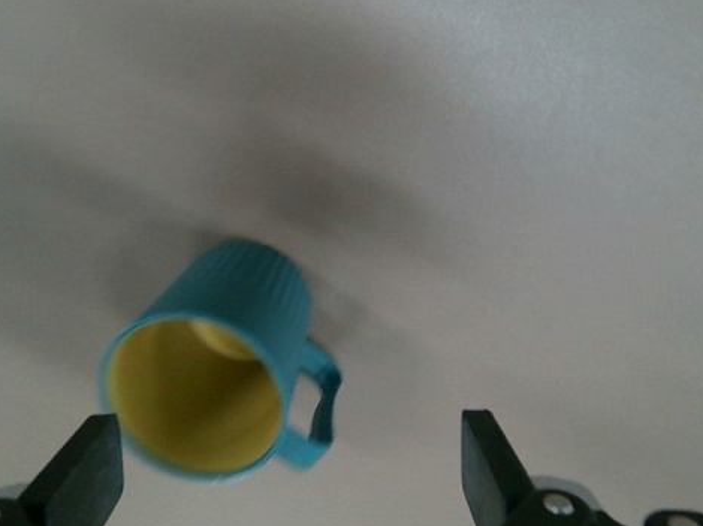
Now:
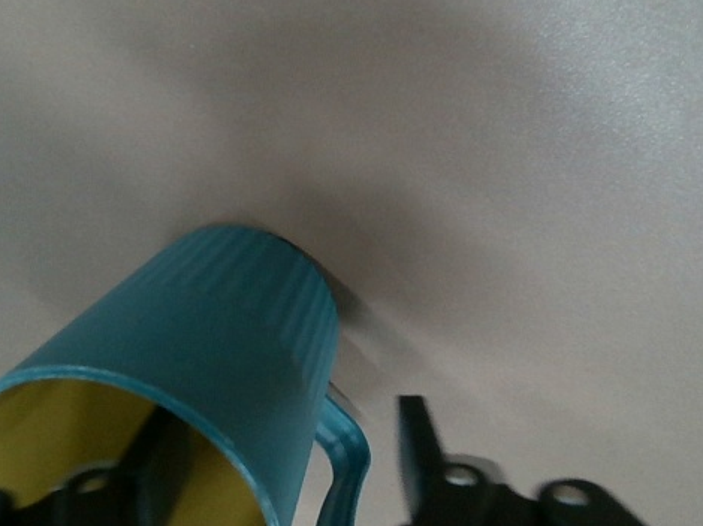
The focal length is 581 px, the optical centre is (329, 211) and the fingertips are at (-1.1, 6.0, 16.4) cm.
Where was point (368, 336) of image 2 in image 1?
[332, 303]
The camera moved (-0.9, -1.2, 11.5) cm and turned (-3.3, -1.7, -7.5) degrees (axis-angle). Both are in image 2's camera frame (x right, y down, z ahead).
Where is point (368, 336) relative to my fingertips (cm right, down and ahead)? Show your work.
Same point in image 1: (332, 303)
Lens distortion: small
With the camera's turn undone = (332, 303) rotated by (3.3, 1.7, 7.5) degrees = (339, 270)
Disparity in y = 270 - 336 = -66 px
Pixels from centre = 270 - 211 = 59 px
Depth = (focal length * move down - pixels from centre * move ahead) / disparity = (581 * (-1.2) - 59 * 11.5) / (-66) = (-697.2 - 678.5) / (-66) = -1375.7 / (-66) = 20.8 cm
Right of the camera = (x - centre x) * depth / focal length = (368 - 329) * 20.8 / 581 = 1.4 cm
Down from the camera = (y - centre y) * depth / focal length = (336 - 211) * 20.8 / 581 = 4.5 cm
From the fingertips = (right, down, depth) - fingertips = (1.4, 4.5, 20.8) - (-1.1, 6.0, 16.4) = (2.5, -1.5, 4.4) cm
Between the fingers? no
